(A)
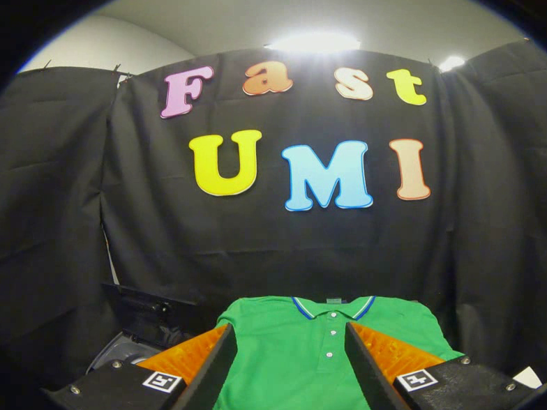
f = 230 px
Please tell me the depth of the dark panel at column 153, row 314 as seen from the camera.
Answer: 44.9 cm.
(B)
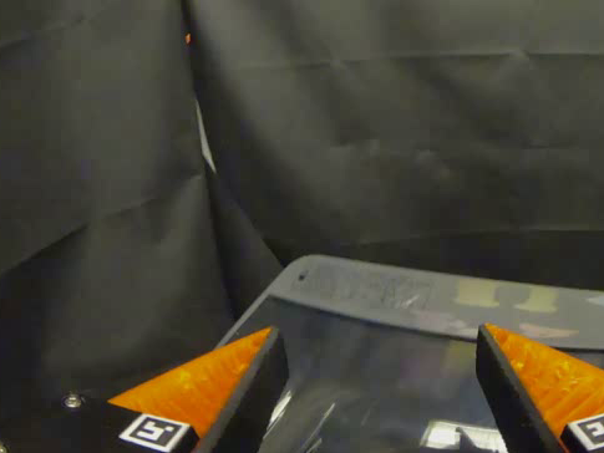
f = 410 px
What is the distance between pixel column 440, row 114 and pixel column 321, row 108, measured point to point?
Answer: 21.1 cm.
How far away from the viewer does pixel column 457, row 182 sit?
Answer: 70.1 cm.
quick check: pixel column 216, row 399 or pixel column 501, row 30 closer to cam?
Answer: Pixel column 216, row 399.
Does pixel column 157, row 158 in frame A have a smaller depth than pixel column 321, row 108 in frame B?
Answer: Nope.
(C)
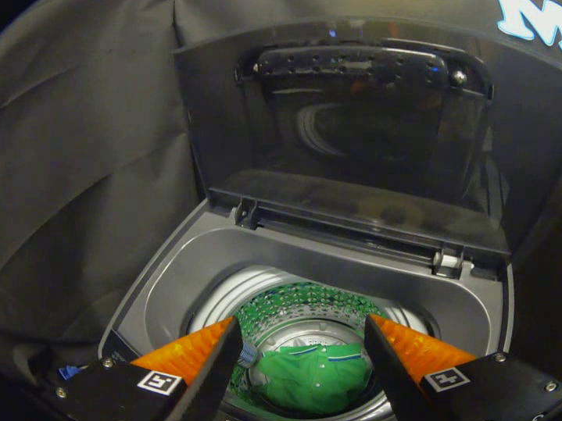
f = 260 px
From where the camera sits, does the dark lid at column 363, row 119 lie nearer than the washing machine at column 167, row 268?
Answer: Yep.
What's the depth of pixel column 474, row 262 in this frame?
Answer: 20.1 cm.
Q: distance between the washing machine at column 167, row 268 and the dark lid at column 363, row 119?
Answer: 24.7 cm.
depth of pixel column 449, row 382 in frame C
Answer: 5.0 cm.
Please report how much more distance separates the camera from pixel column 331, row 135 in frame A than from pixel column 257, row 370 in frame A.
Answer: 66.7 cm.
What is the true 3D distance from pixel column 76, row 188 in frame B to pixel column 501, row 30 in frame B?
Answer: 76.8 cm.
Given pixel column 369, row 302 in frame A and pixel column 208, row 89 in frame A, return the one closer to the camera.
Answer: Pixel column 369, row 302 in frame A.
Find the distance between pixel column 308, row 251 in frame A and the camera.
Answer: 92.2 cm.
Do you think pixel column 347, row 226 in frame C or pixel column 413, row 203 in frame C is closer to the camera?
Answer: Pixel column 413, row 203 in frame C.
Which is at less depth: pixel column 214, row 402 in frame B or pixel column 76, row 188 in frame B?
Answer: Pixel column 214, row 402 in frame B.
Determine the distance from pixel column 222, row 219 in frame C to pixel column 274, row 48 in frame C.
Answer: 21.8 cm.
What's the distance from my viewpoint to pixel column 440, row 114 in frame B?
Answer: 65.1 cm.
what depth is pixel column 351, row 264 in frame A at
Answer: 87.9 cm.
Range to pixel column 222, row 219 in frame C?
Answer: 29.8 cm.
